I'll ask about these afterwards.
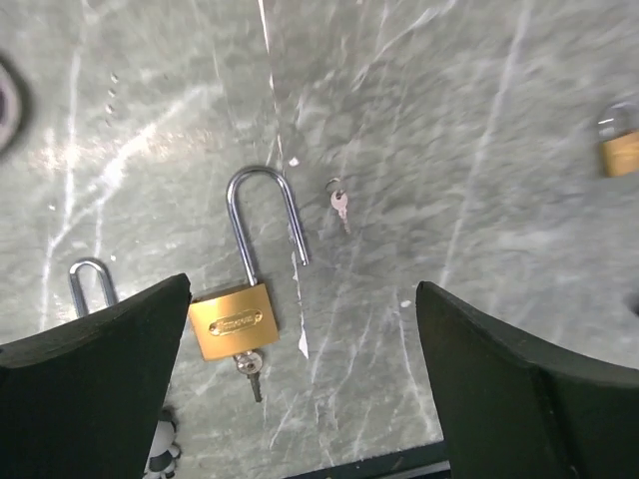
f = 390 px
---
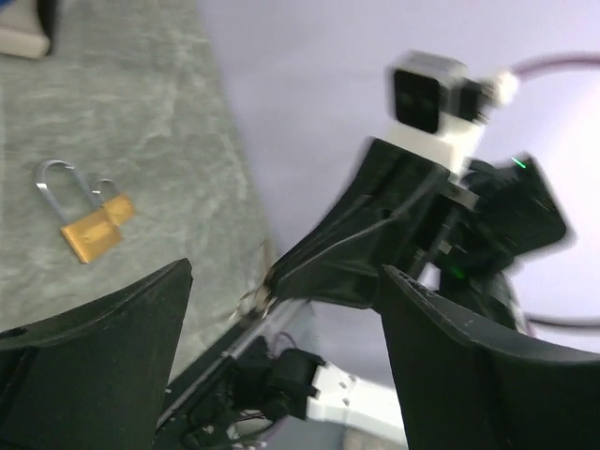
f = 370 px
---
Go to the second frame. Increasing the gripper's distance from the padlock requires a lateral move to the right.
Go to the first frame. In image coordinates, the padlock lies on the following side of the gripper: right.
